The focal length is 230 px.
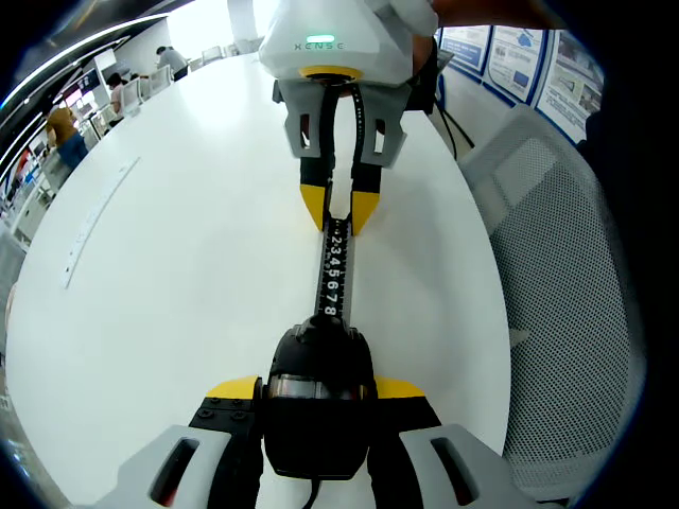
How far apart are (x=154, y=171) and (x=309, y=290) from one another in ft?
1.103

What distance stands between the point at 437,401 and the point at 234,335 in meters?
0.165

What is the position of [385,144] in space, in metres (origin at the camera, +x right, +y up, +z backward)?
(0.041, 0.086, -0.135)

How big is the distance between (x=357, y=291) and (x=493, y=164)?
280mm

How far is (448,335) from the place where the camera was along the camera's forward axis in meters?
0.160

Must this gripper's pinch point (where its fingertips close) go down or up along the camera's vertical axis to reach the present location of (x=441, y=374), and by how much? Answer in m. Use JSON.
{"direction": "down", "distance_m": 0.024}

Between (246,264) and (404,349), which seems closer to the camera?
(404,349)

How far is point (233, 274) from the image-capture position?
0.597 ft

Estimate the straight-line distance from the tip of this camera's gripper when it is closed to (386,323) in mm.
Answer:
67

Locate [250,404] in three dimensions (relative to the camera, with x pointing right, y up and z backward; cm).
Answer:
(-3.1, -5.5, -7.6)

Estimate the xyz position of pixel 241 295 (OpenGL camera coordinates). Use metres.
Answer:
(-0.069, -0.021, -0.173)

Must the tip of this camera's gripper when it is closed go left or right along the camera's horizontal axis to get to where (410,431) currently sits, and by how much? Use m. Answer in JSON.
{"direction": "right", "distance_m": 0.025}

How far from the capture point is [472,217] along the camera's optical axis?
0.219 meters

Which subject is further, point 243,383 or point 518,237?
point 518,237

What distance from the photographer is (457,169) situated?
0.263 m

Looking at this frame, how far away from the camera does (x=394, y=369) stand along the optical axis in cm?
14.9

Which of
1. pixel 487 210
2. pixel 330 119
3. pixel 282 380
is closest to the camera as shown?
pixel 282 380

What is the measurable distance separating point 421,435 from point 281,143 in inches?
13.02

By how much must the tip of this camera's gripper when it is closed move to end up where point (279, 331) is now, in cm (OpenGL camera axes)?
(-3.9, 1.2, -4.6)

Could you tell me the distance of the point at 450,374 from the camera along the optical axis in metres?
0.145

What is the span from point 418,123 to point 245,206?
1.121ft

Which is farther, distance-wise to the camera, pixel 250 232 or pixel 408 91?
pixel 250 232

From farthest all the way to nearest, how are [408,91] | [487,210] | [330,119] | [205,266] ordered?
[487,210] → [205,266] → [330,119] → [408,91]

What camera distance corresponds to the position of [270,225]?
8.10 inches

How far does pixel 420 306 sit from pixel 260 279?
133mm

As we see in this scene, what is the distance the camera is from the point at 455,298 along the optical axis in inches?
6.88

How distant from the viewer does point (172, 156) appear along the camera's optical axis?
0.280 metres
